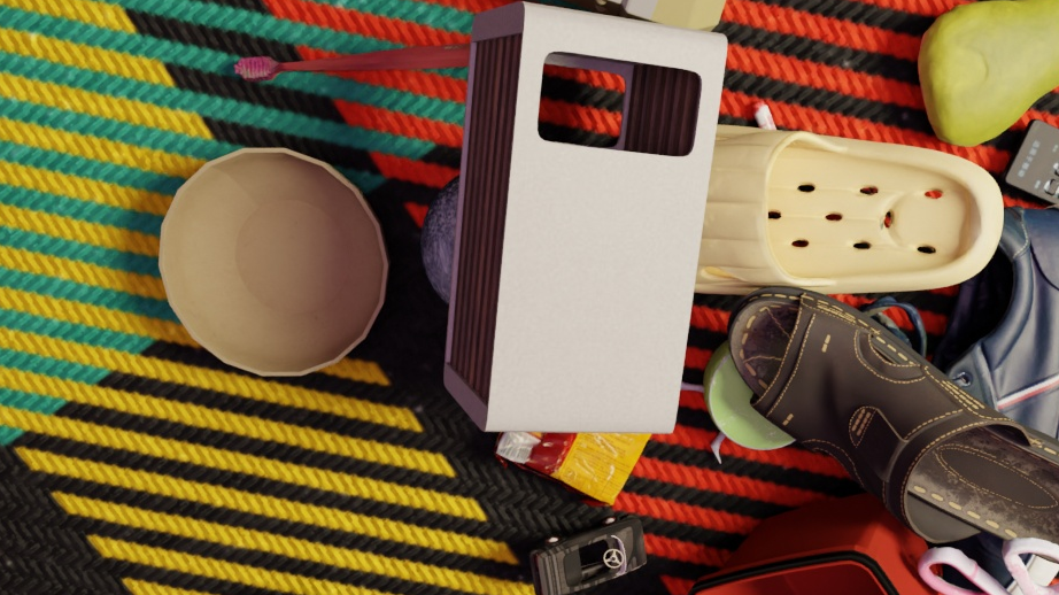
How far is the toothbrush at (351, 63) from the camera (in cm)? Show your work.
Edge pixels: (234, 71), (469, 56)
True size across the line of sight ≈ 15.7 cm
Size in pixels = √((469 - 234)² + (71 - 56)²) = 235 px
Focal length ≈ 1050 px
Distance from the camera = focal length × true size / size in pixels = 1050 × 15.7 / 235 = 70.1 cm
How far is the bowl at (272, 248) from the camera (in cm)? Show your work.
Edge pixels: (158, 262), (387, 262)
True size across the line of sight ≈ 15.7 cm
Size in pixels = 387 - 158 = 229 px
Distance from the camera = focal length × true size / size in pixels = 1050 × 15.7 / 229 = 72.0 cm
